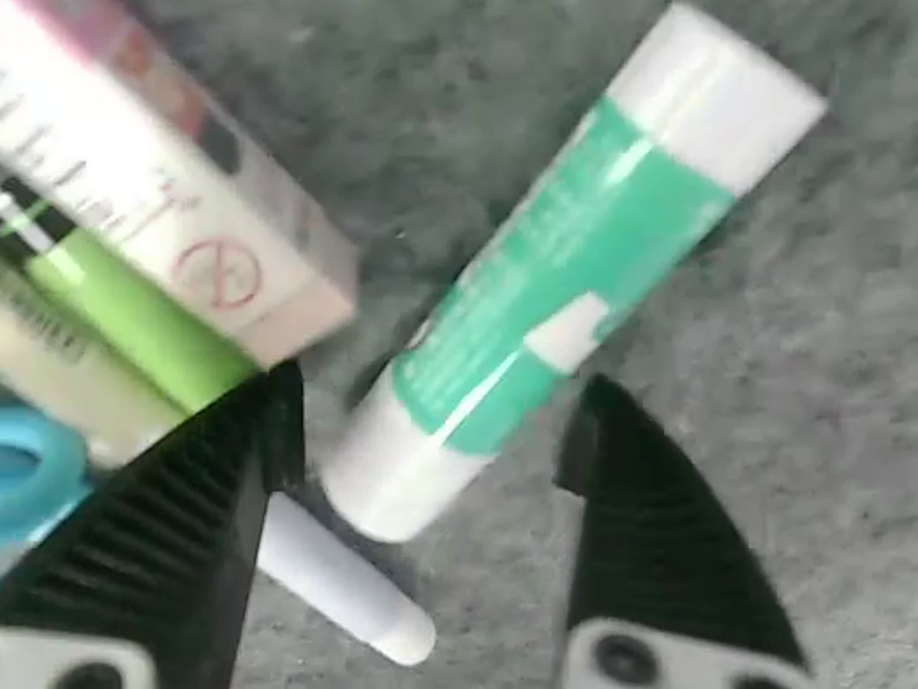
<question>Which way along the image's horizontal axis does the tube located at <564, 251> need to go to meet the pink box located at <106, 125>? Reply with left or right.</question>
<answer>Left</answer>
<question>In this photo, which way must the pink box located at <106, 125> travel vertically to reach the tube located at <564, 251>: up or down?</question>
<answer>Down</answer>
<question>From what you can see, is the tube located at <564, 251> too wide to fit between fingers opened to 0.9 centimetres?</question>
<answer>Yes</answer>
